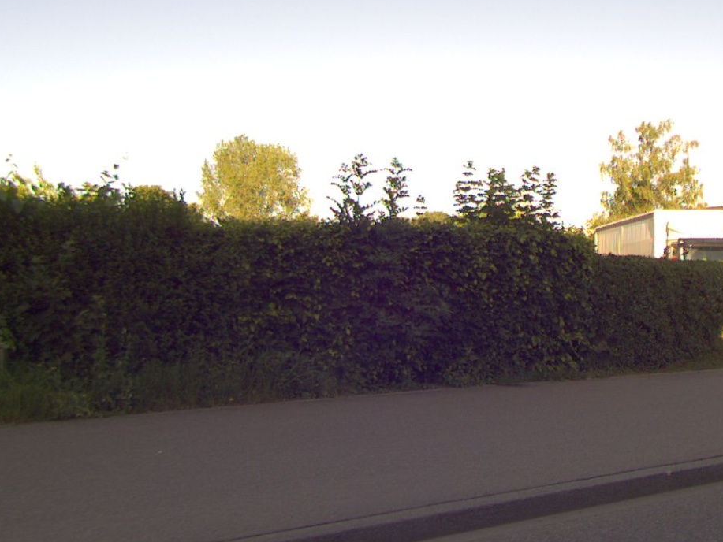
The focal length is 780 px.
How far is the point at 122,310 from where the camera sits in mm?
8542

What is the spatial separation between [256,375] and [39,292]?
240 cm

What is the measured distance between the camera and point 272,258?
904cm

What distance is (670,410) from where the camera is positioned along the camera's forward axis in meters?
8.04

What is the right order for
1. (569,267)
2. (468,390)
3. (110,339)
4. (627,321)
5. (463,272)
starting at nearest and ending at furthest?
(110,339) < (468,390) < (463,272) < (569,267) < (627,321)

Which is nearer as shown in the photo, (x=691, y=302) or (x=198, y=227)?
(x=198, y=227)

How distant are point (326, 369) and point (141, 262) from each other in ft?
7.91

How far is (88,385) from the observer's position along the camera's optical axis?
810 cm

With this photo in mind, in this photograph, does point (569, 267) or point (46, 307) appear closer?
point (46, 307)

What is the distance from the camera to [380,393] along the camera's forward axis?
29.5ft

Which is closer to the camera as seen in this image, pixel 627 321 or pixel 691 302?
pixel 627 321

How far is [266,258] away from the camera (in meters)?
9.03

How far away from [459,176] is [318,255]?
2774mm

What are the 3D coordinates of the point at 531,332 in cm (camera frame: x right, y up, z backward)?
(230, -81, -1040)

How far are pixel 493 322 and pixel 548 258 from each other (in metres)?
1.23

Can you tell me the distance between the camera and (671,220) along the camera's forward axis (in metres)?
23.8

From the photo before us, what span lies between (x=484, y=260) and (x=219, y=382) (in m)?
3.72

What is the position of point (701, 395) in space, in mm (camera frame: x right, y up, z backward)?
(3945, -1381, -8821)

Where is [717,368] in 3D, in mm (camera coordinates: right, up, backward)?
(5245, -1381, -11193)

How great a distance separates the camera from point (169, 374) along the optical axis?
848 cm

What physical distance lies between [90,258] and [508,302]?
17.0 feet

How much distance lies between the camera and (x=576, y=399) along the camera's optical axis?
28.0 feet

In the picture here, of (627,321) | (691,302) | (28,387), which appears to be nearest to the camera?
(28,387)
